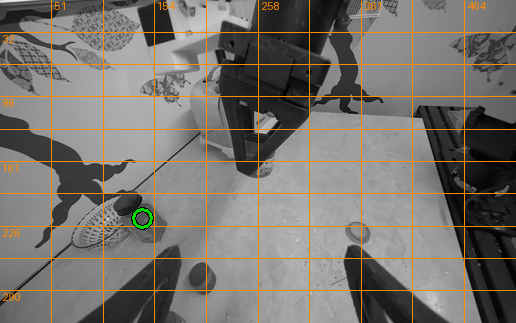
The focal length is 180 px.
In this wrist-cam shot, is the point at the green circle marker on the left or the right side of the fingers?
left
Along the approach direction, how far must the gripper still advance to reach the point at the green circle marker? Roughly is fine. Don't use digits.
seven inches
